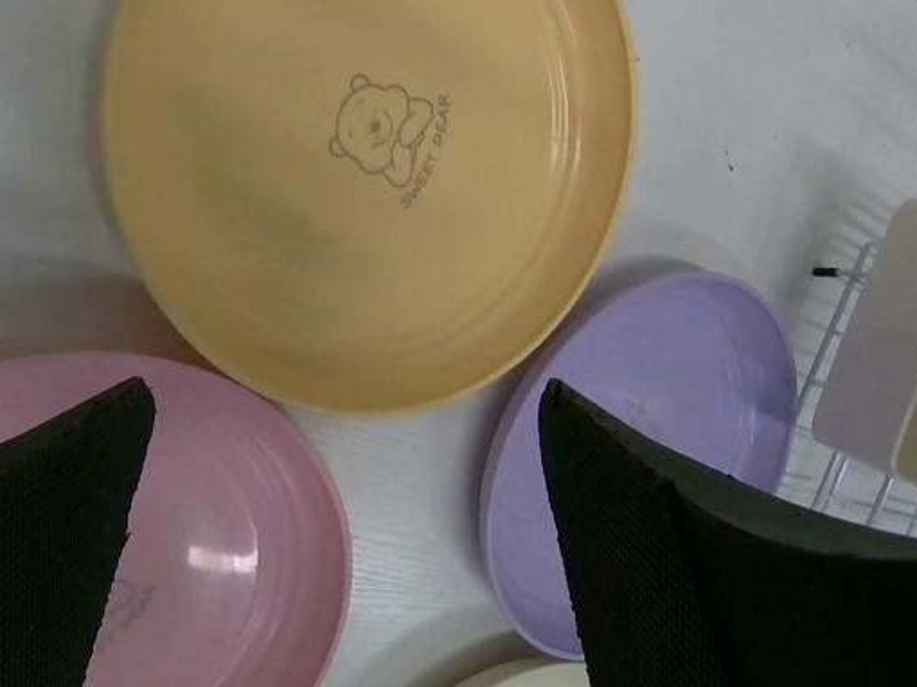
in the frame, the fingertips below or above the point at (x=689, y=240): Below.
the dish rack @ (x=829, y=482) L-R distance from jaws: 0.31 m right.
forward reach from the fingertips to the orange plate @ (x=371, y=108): 0.13 m.
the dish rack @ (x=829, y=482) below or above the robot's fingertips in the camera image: Below.
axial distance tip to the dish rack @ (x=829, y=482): 0.12 m.
